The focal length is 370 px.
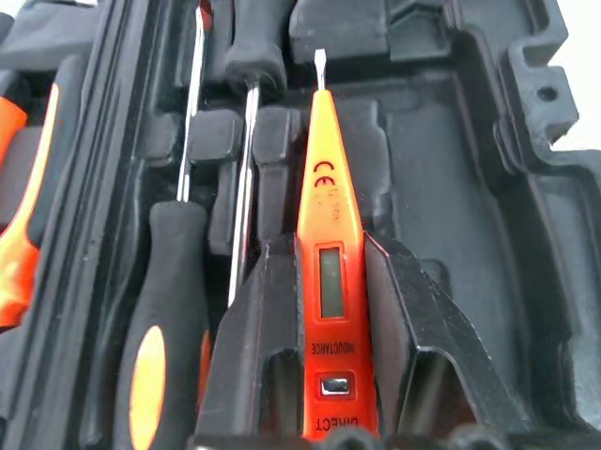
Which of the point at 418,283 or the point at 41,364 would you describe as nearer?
the point at 418,283

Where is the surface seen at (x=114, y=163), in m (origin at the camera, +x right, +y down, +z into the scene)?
(-0.058, -0.020, 0.116)

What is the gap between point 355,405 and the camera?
0.264ft

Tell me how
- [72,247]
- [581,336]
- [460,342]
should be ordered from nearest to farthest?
[460,342]
[581,336]
[72,247]

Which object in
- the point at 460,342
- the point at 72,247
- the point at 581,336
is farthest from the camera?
the point at 72,247

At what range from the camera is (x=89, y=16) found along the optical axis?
0.487 ft

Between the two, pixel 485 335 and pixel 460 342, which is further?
pixel 485 335

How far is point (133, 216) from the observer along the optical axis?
0.374 ft

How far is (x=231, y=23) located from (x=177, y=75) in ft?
0.09

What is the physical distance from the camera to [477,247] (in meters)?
0.11

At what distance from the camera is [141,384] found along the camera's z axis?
0.10 m

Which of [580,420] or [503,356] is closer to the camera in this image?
[580,420]

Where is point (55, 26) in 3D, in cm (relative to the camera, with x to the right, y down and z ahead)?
(-10.0, -8.3, 15.1)

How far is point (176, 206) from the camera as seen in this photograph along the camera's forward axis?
0.11 meters

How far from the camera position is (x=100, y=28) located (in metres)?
0.14

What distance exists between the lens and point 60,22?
151mm

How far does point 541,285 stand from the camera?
0.09m

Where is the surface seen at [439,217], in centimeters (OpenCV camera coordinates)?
(4.2, -0.3, 11.2)

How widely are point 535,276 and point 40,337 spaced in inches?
5.22

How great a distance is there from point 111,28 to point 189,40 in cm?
2.9

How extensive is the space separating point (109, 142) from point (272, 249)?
7.2cm

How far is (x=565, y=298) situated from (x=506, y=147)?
42 mm

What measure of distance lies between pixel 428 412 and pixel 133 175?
105 millimetres
